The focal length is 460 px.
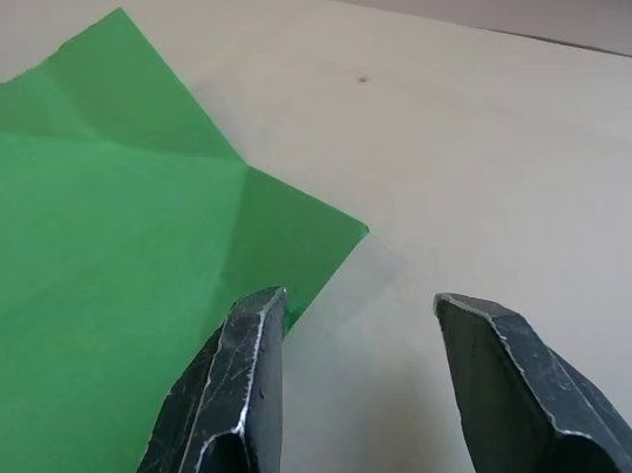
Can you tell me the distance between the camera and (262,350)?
0.072 meters

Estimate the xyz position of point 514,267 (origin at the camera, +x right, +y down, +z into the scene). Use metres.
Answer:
(0.053, 0.008, 0.121)

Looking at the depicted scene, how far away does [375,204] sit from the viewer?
0.450ft

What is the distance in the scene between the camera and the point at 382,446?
0.092 metres

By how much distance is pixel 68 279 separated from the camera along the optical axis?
0.437 feet

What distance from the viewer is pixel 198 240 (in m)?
0.140

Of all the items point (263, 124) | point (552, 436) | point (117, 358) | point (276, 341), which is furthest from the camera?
point (263, 124)

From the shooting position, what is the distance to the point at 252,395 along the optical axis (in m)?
0.064

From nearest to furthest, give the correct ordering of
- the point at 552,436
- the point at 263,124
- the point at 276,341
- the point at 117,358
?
the point at 552,436
the point at 276,341
the point at 117,358
the point at 263,124

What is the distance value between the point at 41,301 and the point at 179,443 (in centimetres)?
9.0

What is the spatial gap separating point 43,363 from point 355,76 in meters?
0.145

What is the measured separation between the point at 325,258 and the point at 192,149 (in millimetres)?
70

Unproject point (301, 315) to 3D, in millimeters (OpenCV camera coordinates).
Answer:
(-4, 21, 119)

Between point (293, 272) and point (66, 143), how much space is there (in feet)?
0.346

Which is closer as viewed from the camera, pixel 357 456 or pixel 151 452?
pixel 151 452

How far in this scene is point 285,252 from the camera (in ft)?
0.437

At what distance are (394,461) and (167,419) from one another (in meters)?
0.049

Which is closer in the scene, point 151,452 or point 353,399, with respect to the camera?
point 151,452

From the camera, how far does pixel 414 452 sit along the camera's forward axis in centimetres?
9.0

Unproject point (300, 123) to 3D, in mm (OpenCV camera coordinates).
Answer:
(-5, -40, 166)

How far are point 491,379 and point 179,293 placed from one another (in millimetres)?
89

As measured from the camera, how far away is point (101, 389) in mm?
113

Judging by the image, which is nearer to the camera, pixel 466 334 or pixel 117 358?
pixel 466 334
